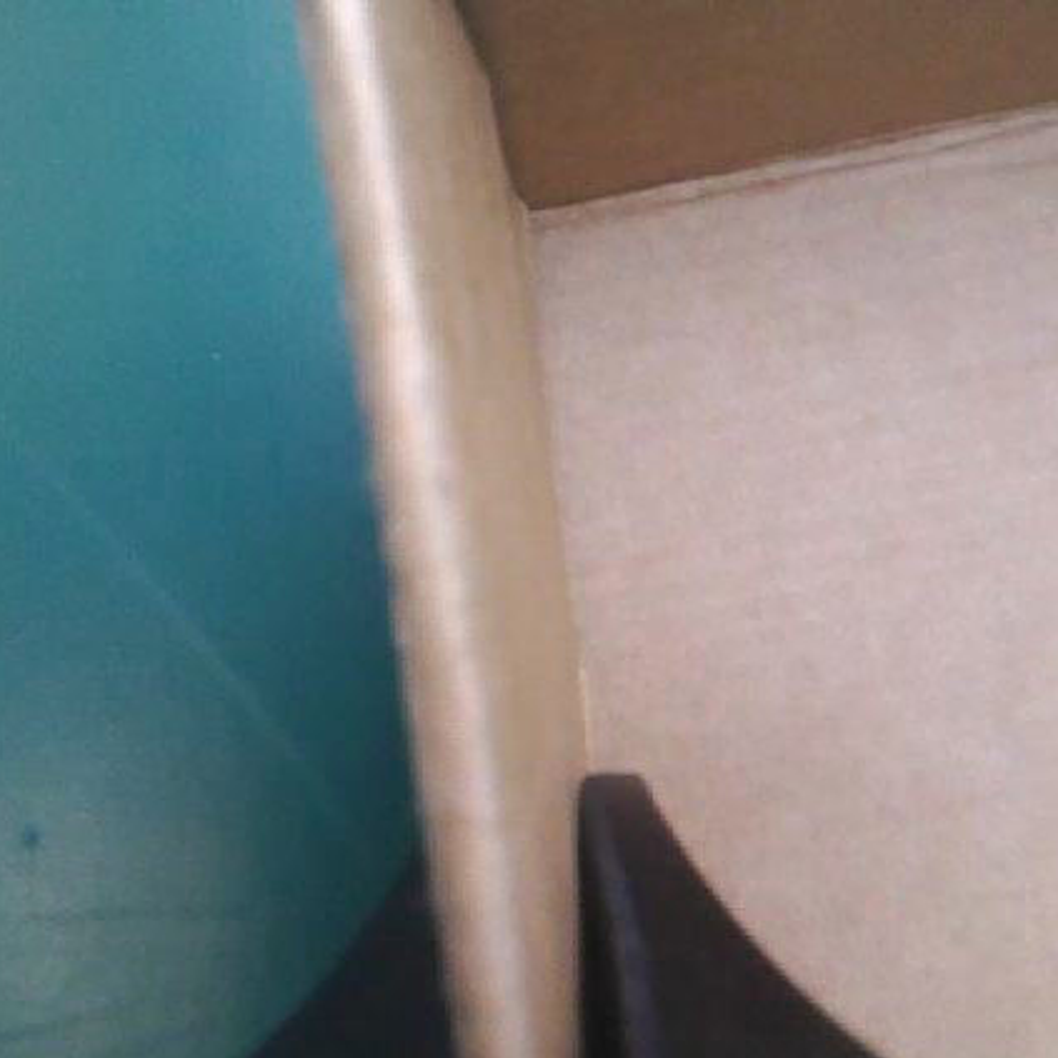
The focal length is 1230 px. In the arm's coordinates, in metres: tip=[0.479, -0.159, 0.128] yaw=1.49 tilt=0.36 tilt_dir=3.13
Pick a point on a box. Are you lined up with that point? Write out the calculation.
Box: pixel (854, 373)
Going straight down, the gripper lands at: (556, 792)
Offset right in the picture ≈ 0.038 m
Offset up in the picture ≈ 0.050 m
Picture right, in the arm's axes = (cos(yaw), sin(yaw)) = (cos(1.49), sin(1.49)) = (0.081, 0.997)
Picture up, in the arm's axes = (-sin(yaw), cos(yaw)) = (-0.997, 0.081)
Move = offset right × picture right + offset up × picture up = 0.038 × (0.081, 0.997) + 0.050 × (-0.997, 0.081) = (-0.047, 0.042) m
Target = tip + move = (0.479, -0.159) + (-0.047, 0.042) = (0.432, -0.117) m
Distance to move = √((-0.047)² + 0.042²) = 0.063 m
Lined up (within 0.02 m)? 0.063 ≥ 0.02, so no
